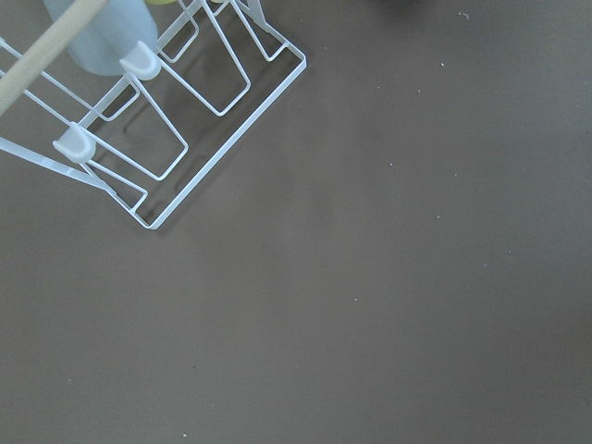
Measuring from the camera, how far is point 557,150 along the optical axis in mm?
397

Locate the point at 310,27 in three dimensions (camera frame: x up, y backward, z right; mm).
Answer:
(199, -433, 14)

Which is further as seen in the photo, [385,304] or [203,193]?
[203,193]

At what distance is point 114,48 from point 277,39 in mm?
166

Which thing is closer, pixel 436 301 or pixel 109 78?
pixel 436 301

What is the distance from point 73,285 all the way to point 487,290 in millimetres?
396

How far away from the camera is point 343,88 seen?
16.66 inches

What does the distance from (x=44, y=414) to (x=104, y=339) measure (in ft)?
0.303

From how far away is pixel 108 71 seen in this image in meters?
0.357

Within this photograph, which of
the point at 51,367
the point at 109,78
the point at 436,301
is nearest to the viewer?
the point at 436,301

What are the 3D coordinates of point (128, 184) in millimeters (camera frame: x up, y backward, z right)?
(40, -435, -170)

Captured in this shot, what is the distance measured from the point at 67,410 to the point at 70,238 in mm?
167

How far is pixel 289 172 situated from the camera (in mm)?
419

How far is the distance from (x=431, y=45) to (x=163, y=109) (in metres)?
0.274

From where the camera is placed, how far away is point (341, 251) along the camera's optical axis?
15.97 inches

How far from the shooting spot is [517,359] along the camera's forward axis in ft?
1.248

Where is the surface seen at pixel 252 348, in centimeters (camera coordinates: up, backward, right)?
(-11.6, -40.3, -4.1)

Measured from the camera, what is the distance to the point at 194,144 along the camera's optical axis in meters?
0.431

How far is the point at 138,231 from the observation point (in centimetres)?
42.7

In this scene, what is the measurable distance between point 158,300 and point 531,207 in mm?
361

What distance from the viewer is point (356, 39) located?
427 millimetres

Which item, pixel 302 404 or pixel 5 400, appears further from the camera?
pixel 5 400

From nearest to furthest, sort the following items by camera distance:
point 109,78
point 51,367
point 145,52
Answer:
1. point 145,52
2. point 51,367
3. point 109,78
